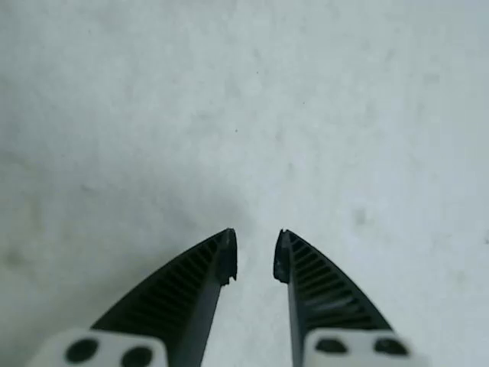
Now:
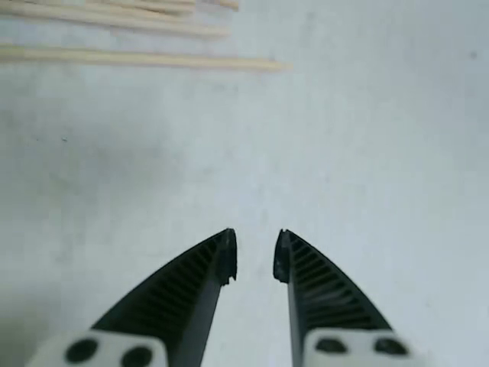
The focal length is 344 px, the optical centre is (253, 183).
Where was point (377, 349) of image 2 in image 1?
on the gripper
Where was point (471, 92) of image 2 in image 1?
out of view
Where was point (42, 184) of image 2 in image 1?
out of view
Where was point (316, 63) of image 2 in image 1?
out of view
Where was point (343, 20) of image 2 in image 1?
out of view
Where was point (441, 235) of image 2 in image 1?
out of view
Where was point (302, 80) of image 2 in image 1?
out of view
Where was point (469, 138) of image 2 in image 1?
out of view
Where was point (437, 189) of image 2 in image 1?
out of view
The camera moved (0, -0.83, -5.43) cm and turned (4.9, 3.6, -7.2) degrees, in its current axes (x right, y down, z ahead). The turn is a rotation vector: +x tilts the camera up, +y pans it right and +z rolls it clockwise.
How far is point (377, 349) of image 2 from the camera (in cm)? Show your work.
In image 1: it moves with the camera, so can't triangulate
Estimated depth ≈ 7.7 cm
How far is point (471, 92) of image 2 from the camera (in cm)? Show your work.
In image 1: out of view, so can't triangulate
Estimated depth ≈ 27.6 cm
